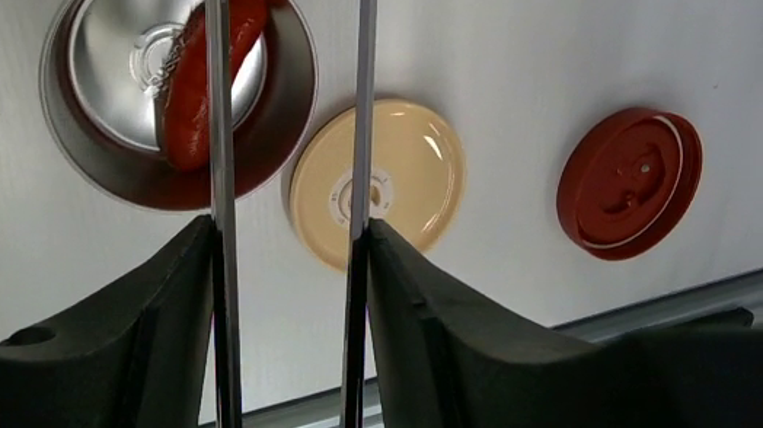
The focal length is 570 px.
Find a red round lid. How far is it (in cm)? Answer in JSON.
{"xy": [629, 179], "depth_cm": 42.0}
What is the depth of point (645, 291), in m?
0.48
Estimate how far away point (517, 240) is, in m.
0.41
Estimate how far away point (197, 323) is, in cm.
11.5
